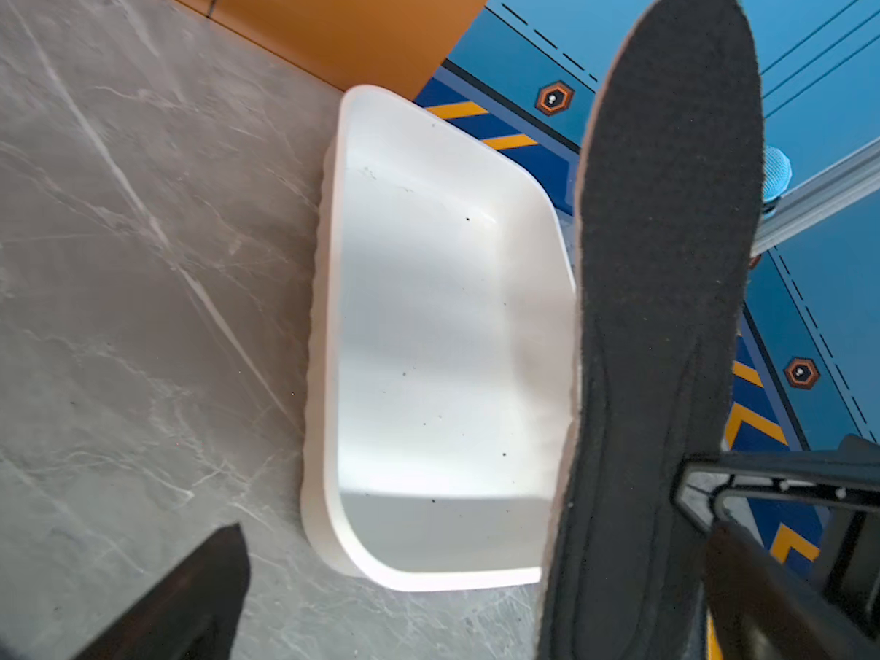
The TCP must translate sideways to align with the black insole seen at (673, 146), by 6 centimetres right.
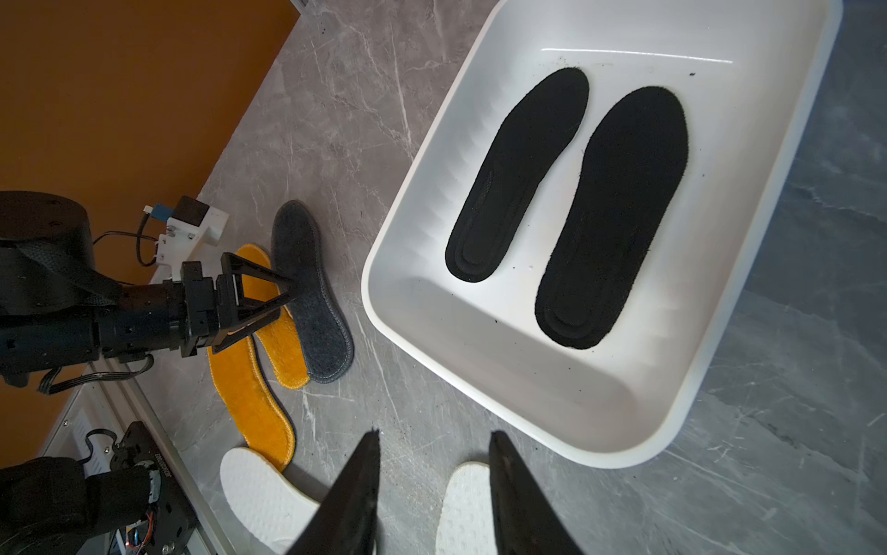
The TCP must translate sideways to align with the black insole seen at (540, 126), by 11 centimetres right.
